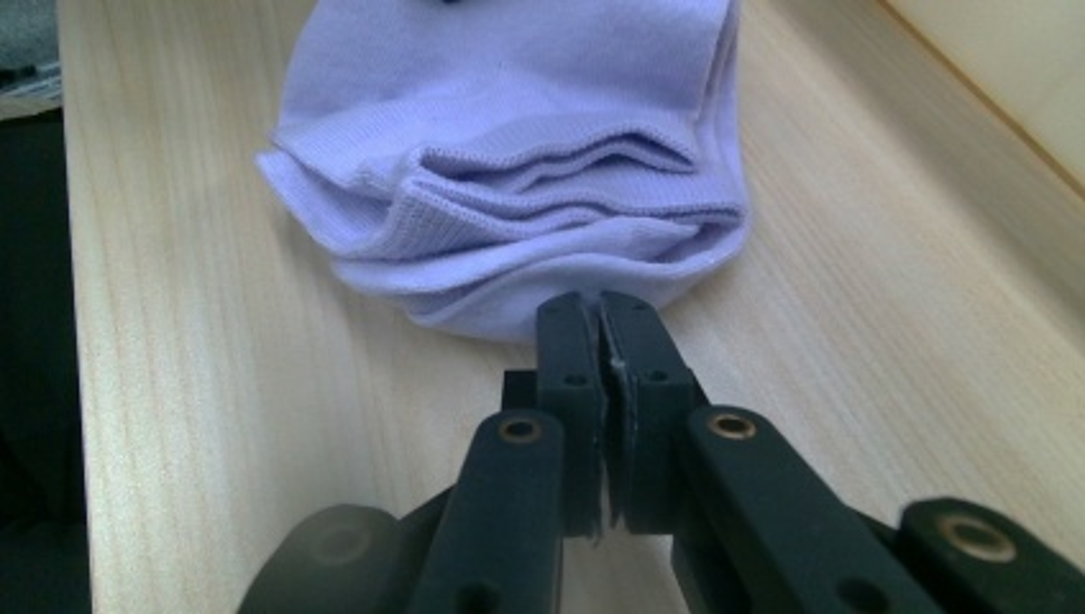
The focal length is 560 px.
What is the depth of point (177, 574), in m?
0.10
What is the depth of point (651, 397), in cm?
6.6
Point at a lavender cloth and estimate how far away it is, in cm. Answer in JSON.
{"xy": [502, 165], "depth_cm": 9.0}
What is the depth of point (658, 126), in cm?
9.7
